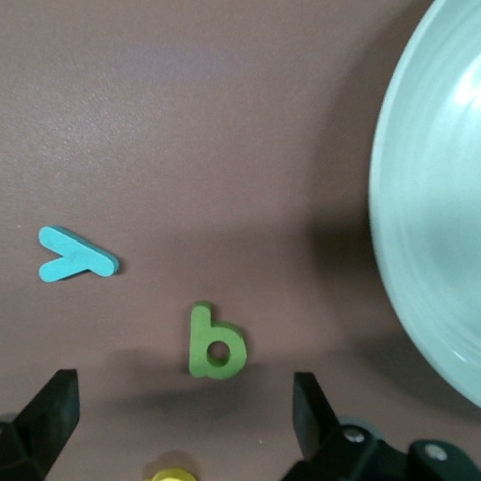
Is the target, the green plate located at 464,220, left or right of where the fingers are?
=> Right
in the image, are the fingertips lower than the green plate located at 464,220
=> Yes
